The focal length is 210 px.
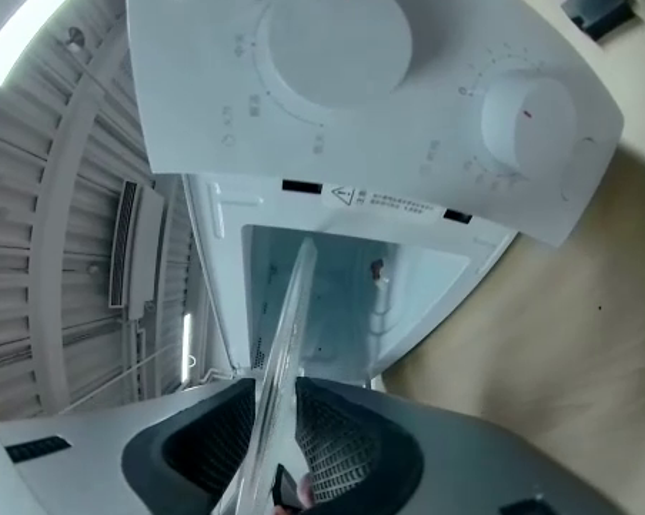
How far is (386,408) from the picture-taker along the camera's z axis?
7.2cm

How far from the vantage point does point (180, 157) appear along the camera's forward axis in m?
0.068

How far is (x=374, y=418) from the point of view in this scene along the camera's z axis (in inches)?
2.59

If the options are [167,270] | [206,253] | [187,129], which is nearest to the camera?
[187,129]

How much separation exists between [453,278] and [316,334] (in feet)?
0.935

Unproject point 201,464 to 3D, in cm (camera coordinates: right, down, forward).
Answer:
(-4.1, 7.8, 5.1)

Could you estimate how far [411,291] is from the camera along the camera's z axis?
24.7 centimetres

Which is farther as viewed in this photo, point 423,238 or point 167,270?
point 167,270

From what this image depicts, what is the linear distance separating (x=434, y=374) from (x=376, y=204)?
225 millimetres

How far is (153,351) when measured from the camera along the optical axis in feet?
7.582

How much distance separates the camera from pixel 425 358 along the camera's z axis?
25.6 centimetres

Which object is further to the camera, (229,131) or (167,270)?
(167,270)

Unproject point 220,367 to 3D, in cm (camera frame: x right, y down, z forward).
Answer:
(-212.7, 239.6, 393.6)

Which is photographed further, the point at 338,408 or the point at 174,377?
the point at 174,377

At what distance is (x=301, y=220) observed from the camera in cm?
13.0

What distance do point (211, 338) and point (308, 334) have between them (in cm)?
446.4

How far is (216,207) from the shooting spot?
0.118 meters

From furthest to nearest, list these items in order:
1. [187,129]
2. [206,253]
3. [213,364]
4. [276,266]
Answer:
[213,364], [276,266], [206,253], [187,129]

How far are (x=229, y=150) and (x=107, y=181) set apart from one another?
2788 mm

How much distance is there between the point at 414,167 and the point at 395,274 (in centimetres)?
23.2

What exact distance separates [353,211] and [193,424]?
0.421 feet

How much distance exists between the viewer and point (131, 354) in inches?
73.98

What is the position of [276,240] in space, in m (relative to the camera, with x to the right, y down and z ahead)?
(-0.099, -0.038, 0.456)
